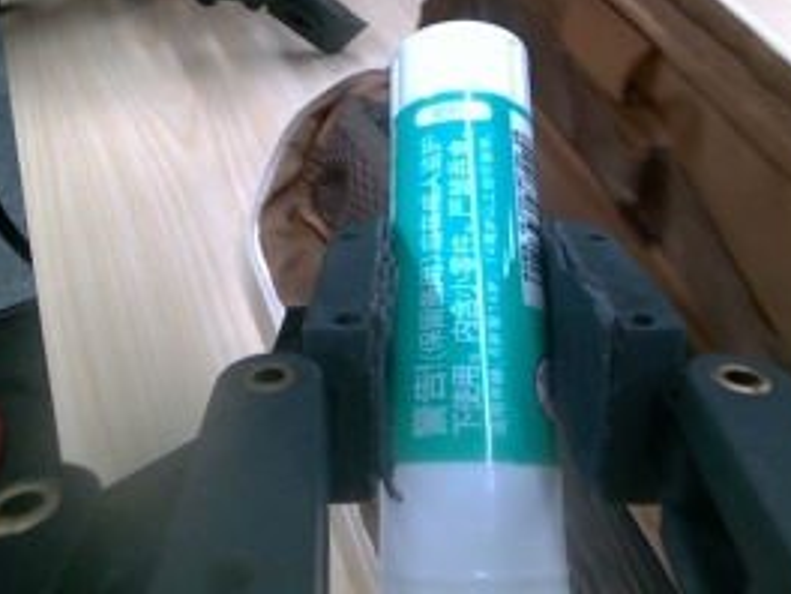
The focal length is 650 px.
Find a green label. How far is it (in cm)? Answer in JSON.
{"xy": [468, 340], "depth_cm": 8.9}
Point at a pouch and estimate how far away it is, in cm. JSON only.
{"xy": [702, 157], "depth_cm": 14.8}
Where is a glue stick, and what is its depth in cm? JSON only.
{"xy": [468, 508], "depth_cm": 8.1}
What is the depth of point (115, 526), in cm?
6.0
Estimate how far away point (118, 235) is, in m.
0.256
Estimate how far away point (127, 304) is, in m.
0.238
